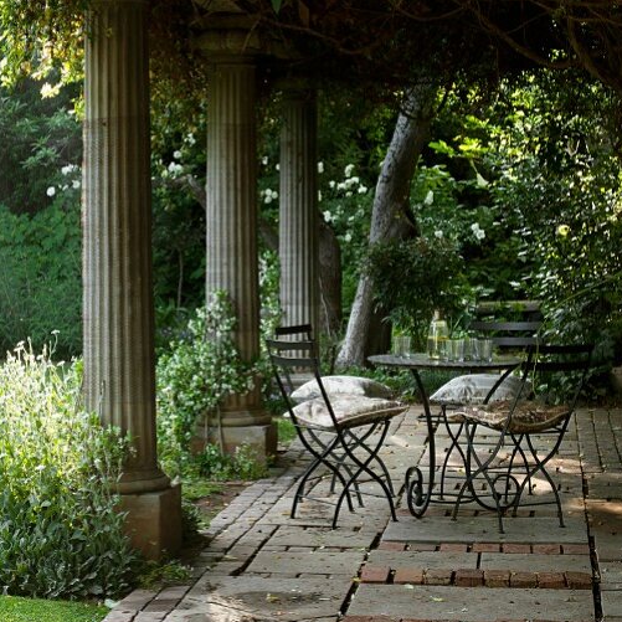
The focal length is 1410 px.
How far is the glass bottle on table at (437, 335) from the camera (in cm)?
825.8
